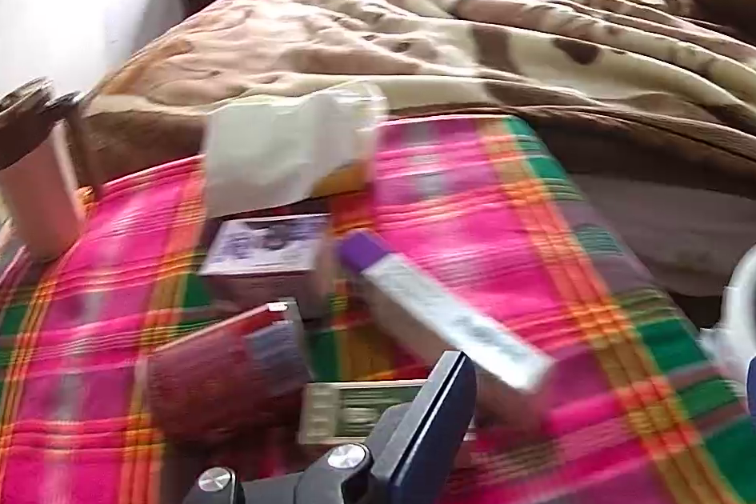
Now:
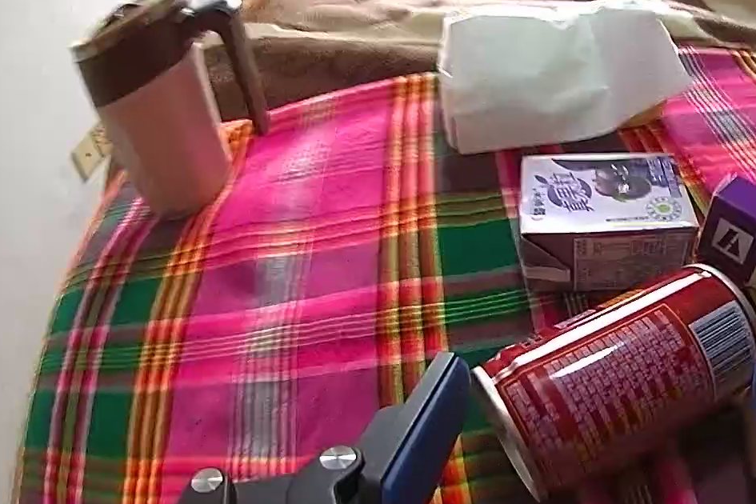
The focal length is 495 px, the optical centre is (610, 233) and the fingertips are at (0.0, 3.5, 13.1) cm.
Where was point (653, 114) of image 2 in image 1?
[360, 180]
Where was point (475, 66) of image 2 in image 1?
[220, 148]
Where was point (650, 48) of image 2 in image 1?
[331, 129]
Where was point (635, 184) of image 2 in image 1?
[284, 238]
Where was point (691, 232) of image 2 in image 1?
[306, 274]
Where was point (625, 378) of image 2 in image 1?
[203, 369]
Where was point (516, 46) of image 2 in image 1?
[249, 130]
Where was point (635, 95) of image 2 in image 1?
[321, 168]
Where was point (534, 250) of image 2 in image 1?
[214, 287]
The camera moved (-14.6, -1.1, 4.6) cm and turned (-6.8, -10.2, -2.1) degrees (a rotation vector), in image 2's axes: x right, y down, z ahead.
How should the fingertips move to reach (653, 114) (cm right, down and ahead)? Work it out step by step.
In image 1: (360, 180)
Lens distortion: too large to triangulate
Depth ≈ 30.0 cm
Right of the camera ≈ 2.7 cm
Down from the camera ≈ -7.4 cm
From the fingertips = (right, down, depth) − fingertips = (2.7, -7.4, 30.0) − (0.0, 3.5, 13.1) = (2.7, -10.9, 16.9) cm
Between the fingers? no
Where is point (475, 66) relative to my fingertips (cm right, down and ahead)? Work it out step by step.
In image 1: (220, 148)
Lens distortion: too large to triangulate
Depth ≈ 24.9 cm
Right of the camera ≈ -7.2 cm
Down from the camera ≈ -9.0 cm
From the fingertips = (right, down, depth) − fingertips = (-7.2, -9.0, 24.9) − (0.0, 3.5, 13.1) = (-7.2, -12.5, 11.8) cm
Between the fingers? no
